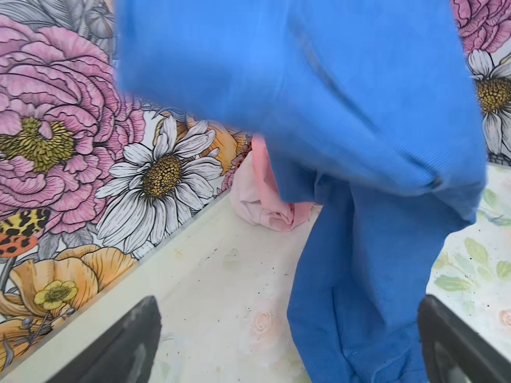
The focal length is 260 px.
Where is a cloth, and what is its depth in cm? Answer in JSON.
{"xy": [259, 206], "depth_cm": 59.8}
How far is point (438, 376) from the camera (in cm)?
8.4
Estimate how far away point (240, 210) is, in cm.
63.5
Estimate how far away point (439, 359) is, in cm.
8.4
